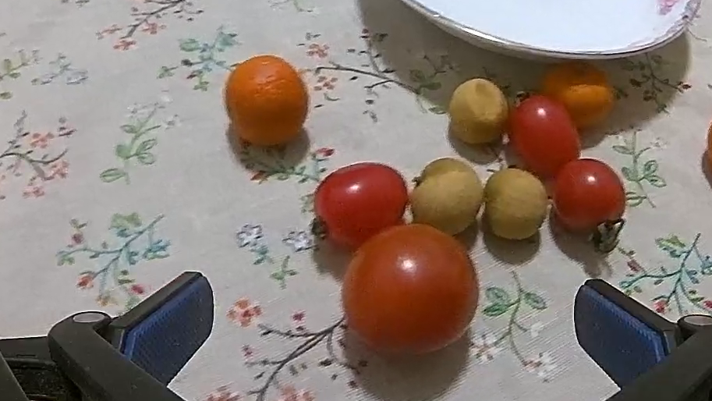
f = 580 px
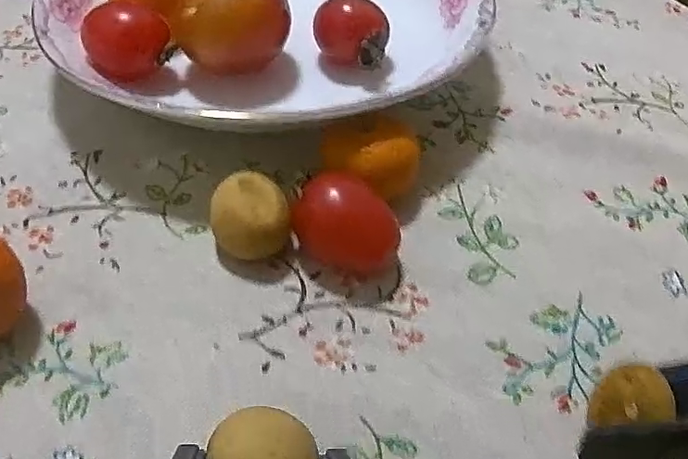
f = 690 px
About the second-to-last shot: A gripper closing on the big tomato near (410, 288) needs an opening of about 4.2 centimeters.
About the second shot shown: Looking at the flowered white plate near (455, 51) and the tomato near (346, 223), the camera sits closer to the tomato.
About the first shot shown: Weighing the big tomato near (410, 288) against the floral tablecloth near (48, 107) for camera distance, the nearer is the big tomato.
